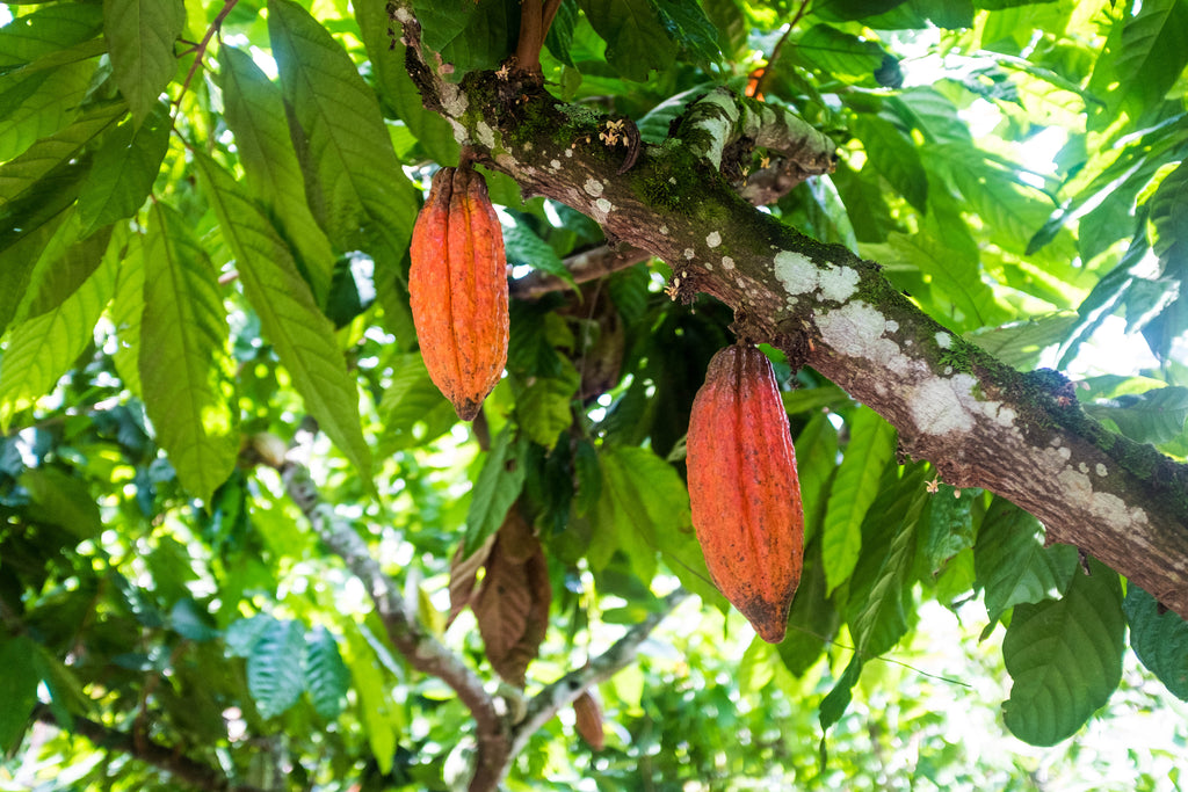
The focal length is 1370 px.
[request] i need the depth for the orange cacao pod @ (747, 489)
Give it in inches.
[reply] 30.6 inches
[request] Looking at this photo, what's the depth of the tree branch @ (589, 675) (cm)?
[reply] 178.2 centimetres
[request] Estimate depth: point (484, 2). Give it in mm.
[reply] 828 millimetres
